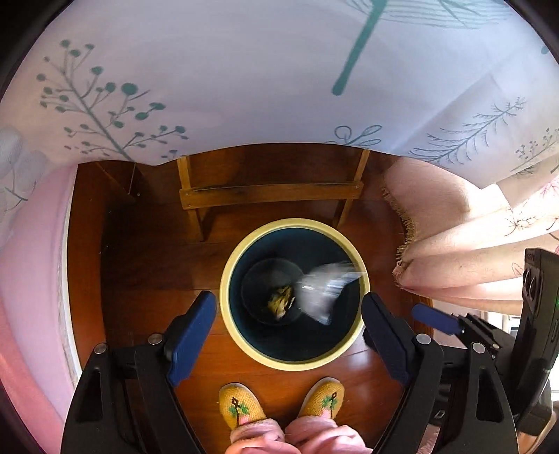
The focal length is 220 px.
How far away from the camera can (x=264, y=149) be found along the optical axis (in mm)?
657

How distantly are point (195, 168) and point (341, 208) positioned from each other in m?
0.45

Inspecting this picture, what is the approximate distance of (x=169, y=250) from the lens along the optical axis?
21.33 inches

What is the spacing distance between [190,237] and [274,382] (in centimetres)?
48.7

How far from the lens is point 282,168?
654 mm

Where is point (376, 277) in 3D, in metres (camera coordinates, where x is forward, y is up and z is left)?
(0.669, -0.125, -0.296)

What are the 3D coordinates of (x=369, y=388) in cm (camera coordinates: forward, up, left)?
(57.0, -51.2, -28.3)

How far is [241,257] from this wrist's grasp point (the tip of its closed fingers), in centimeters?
22.9

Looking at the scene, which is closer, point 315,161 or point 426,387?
point 426,387

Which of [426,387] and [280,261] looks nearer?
[426,387]

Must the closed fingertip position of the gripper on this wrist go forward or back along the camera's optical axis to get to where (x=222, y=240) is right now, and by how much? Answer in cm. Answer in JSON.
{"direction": "forward", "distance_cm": 45.3}

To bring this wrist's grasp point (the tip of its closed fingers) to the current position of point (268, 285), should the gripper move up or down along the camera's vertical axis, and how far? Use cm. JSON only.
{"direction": "down", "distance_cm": 8.1}

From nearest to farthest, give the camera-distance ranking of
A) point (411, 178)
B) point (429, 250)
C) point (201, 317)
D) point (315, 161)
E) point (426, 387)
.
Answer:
1. point (426, 387)
2. point (201, 317)
3. point (429, 250)
4. point (411, 178)
5. point (315, 161)

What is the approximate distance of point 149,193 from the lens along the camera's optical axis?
55.4 centimetres

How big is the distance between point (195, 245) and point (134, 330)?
323 mm

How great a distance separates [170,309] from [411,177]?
0.77 meters

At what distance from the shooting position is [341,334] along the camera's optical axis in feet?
1.17

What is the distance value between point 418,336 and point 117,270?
69.5 centimetres

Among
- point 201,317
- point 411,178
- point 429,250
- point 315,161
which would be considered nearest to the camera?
point 201,317

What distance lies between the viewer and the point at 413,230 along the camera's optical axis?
1.910 feet

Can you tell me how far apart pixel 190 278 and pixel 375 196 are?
679mm

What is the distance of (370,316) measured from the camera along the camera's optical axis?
98 mm

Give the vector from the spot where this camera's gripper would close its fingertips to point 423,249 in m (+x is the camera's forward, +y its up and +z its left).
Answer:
(0.343, 0.011, -0.349)

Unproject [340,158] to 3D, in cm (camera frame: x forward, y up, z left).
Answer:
(71.7, 29.1, -19.1)

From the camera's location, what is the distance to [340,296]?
1.404 ft

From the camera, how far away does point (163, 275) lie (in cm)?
52.4
